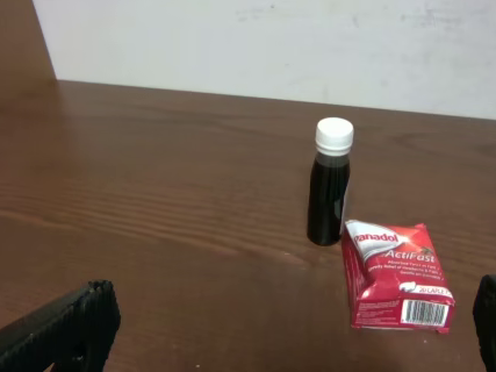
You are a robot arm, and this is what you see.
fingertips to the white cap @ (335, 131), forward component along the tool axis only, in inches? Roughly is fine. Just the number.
8
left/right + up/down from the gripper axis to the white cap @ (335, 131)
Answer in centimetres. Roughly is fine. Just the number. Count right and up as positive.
(4, -4)
